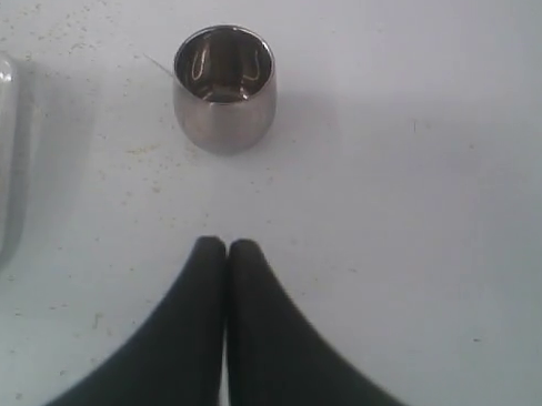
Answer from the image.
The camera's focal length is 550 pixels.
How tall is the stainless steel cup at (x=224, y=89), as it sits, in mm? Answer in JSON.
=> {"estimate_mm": 77}
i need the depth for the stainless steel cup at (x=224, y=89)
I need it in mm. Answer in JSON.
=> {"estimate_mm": 425}
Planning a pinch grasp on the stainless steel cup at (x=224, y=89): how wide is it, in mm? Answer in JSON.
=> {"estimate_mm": 68}
